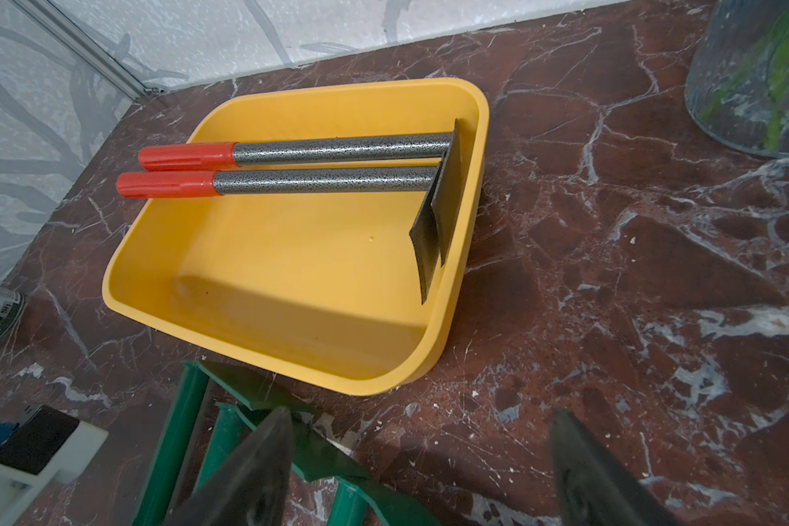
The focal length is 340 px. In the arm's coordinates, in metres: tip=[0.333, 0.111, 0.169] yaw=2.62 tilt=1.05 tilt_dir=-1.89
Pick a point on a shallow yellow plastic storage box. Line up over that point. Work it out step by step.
Shallow yellow plastic storage box: at (281, 281)
Spot straight below the gripper: (499, 441)
Error right in the picture ≈ -0.204 m
Error up in the picture ≈ 0.132 m
Picture right, in the arm's axes = (cos(yaw), sin(yaw)) = (cos(2.62), sin(2.62)) = (-0.867, 0.498)
Picture up, in the arm's axes = (-sin(yaw), cos(yaw)) = (-0.498, -0.867)
Move = error right * picture right + error up * picture up = -0.204 * (-0.867, 0.498) + 0.132 * (-0.498, -0.867) = (0.111, -0.216) m
Goal = tip + move = (0.333, 0.111) + (0.111, -0.216) = (0.444, -0.105) m
Distance to move = sqrt(0.111^2 + (-0.216)^2) = 0.243 m
Lined up already (within 0.02 m)? 0.243 >= 0.02, so no
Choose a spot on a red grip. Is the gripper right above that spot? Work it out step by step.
Red grip: at (187, 156)
Spot straight below the gripper: (499, 441)
Error right in the picture ≈ -0.275 m
Error up in the picture ≈ 0.234 m
Picture right, in the arm's axes = (cos(yaw), sin(yaw)) = (cos(2.62), sin(2.62)) = (-0.867, 0.498)
Picture up, in the arm's axes = (-sin(yaw), cos(yaw)) = (-0.498, -0.867)
Move = error right * picture right + error up * picture up = -0.275 * (-0.867, 0.498) + 0.234 * (-0.498, -0.867) = (0.122, -0.340) m
Goal = tip + move = (0.333, 0.111) + (0.122, -0.340) = (0.455, -0.229) m
Distance to move = sqrt(0.122^2 + (-0.340)^2) = 0.361 m
Lined up (within 0.02 m)? 0.361 >= 0.02, so no
